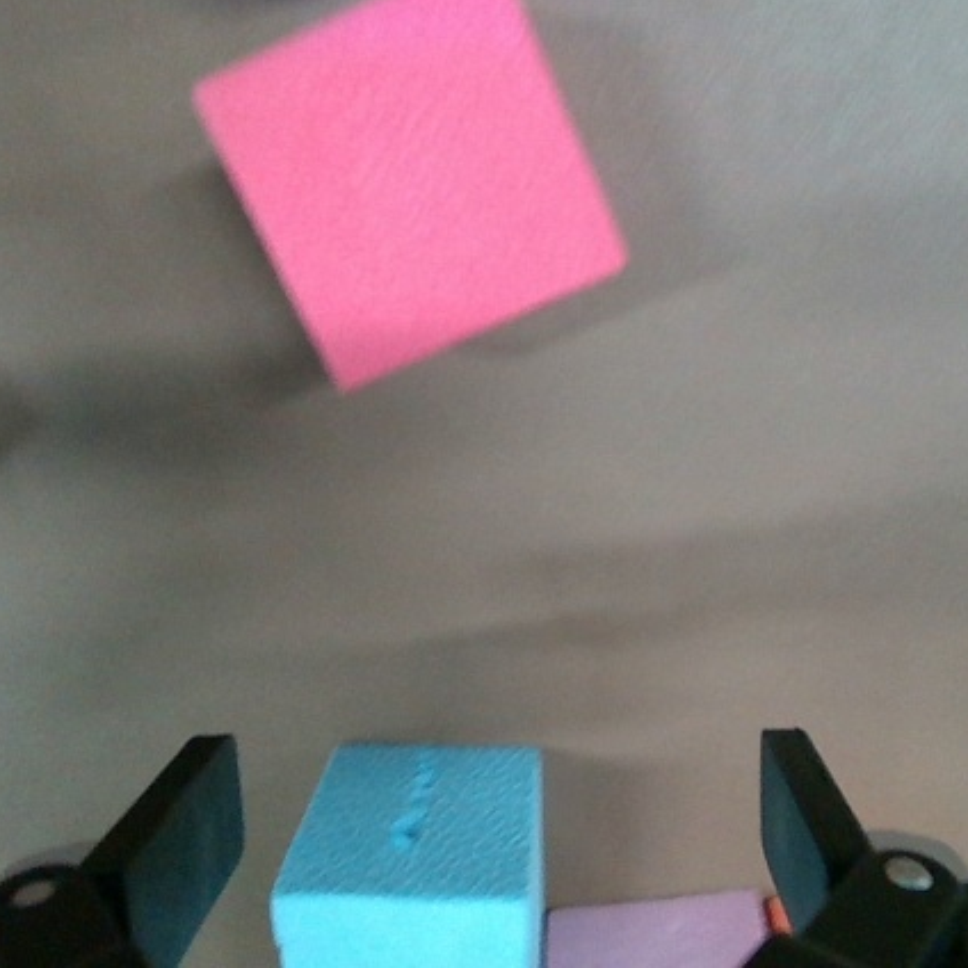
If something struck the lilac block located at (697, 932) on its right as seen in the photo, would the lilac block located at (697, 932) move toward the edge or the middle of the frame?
the middle
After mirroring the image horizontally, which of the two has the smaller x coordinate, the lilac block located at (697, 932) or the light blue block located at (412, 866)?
the lilac block
